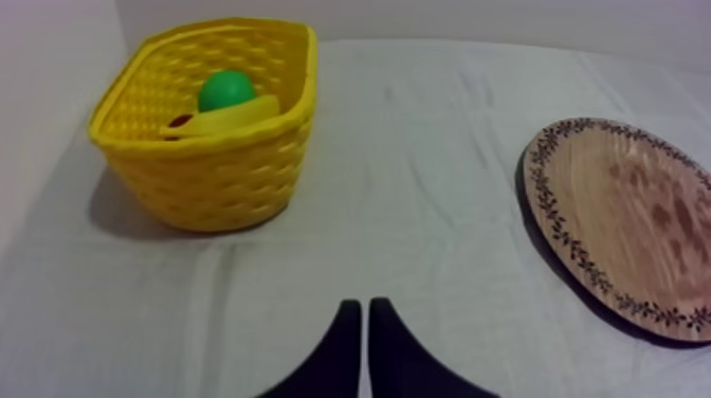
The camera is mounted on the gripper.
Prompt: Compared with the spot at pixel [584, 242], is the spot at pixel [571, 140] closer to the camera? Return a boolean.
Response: false

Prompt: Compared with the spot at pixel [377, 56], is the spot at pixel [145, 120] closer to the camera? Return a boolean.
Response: true

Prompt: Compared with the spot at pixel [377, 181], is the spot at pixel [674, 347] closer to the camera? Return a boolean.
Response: true

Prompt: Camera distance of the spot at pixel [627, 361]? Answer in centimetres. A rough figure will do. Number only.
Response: 24

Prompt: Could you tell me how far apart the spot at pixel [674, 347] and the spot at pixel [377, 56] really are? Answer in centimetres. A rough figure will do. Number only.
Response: 51

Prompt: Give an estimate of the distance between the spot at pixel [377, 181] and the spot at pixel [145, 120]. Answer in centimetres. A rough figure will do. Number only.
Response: 23

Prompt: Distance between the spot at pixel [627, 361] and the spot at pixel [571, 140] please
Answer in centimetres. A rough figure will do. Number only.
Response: 26

